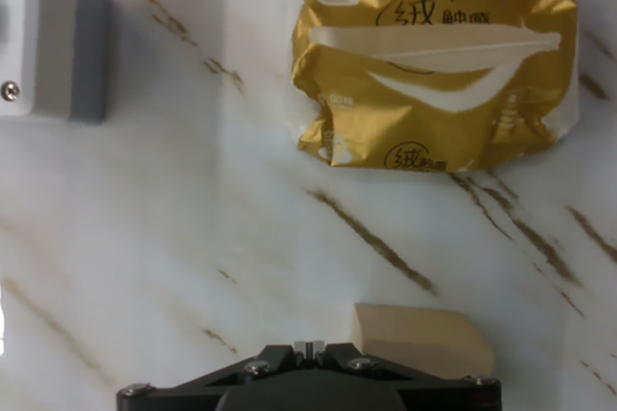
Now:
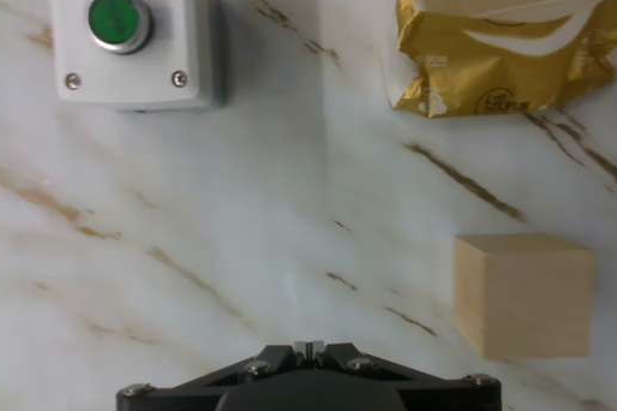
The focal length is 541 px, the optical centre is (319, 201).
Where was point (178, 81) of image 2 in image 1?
[9, 93]
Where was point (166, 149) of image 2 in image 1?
[30, 165]
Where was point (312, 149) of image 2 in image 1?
[201, 184]
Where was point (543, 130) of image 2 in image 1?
[467, 193]
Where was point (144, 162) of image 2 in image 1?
[4, 177]
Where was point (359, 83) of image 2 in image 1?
[262, 115]
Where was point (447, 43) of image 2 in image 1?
[350, 84]
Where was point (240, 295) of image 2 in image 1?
[100, 343]
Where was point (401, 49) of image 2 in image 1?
[296, 85]
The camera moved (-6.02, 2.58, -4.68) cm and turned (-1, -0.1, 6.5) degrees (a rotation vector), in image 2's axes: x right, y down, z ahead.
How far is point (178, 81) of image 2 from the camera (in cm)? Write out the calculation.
In image 1: (9, 93)
Lens distortion: small
Corrected for the turn = (9, 93) rotated by (1, 0.1, -6.5) degrees = (-1, 119)
Shift in x = -1 − 178 = -179 px
Pixels from centre = -1 − 319 = -320 px
Depth = (focal length × move right − pixels from centre × move ahead) / shift = (541 × (-6.02) − (-320) × (-4.68)) / (-179) = (-3256.82 − 1497.6) / (-179) = -4754.42 / (-179) = 26.6 cm
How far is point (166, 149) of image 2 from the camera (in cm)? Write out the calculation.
In image 1: (30, 165)
Lens distortion: small
Corrected for the turn = (30, 165) rotated by (1, 0.1, -6.5) degrees = (28, 188)
Shift in x = 28 − 166 = -138 px
Pixels from centre = 28 − 319 = -291 px
Depth = (focal length × move right − pixels from centre × move ahead) / shift = (541 × (-6.02) − (-291) × (-4.68)) / (-138) = (-3256.82 − 1361.88) / (-138) = -4618.7 / (-138) = 33.5 cm
